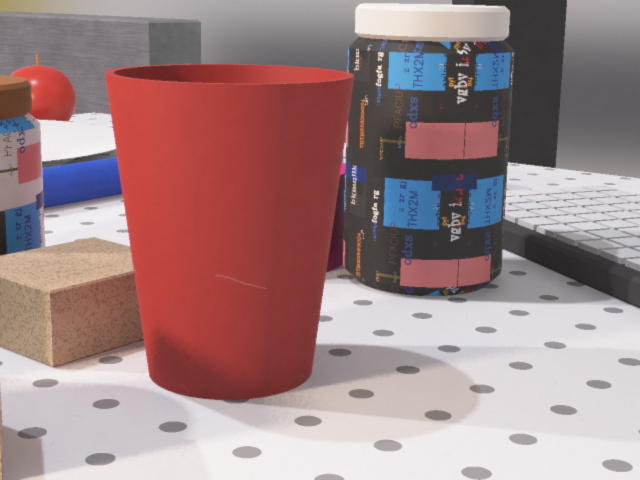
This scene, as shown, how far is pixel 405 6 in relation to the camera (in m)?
0.475

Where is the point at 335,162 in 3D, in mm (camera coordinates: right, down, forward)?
(5, -27, 370)

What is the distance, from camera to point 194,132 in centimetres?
34.1

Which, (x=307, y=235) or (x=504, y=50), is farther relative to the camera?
(x=504, y=50)

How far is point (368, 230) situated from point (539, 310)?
8.6cm

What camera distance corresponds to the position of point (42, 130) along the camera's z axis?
942mm

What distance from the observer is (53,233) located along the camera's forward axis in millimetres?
614

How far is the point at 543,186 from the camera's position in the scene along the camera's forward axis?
78.9 centimetres

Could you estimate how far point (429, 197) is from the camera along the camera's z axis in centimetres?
48.6

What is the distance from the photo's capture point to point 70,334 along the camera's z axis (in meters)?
0.404

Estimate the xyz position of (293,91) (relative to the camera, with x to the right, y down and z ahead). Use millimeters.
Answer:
(-8, -47, 342)

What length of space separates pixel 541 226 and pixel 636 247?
0.059 m

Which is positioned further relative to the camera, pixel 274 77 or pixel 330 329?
pixel 330 329

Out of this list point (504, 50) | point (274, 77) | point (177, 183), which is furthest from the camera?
point (504, 50)

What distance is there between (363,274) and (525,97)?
4.706 feet

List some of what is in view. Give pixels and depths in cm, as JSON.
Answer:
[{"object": "jar", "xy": [427, 147], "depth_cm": 48.1}]

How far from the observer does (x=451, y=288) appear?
49.9 cm

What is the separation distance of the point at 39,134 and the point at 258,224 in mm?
176
